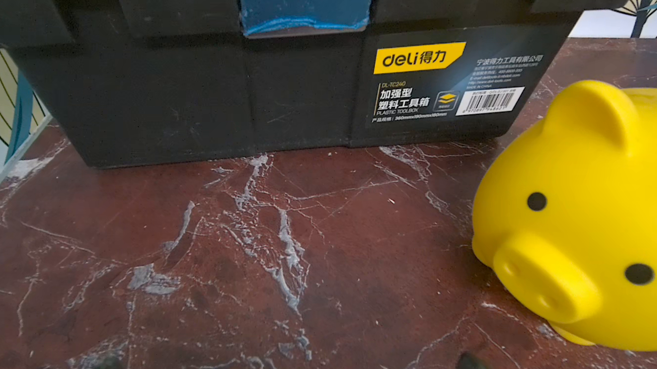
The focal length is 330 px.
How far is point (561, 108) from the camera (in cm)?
13.3
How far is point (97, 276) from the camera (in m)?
0.201
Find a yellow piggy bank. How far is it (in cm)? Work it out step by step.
Location: (619, 200)
Edge pixels: (617, 88), (617, 347)
Apparent size = 347 - 88 = 259 px
Actual size ≈ 9.5 cm
Distance = focal length × actual size / apparent size = 330 × 9.5 / 259 = 12.1 cm
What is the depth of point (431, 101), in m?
0.228
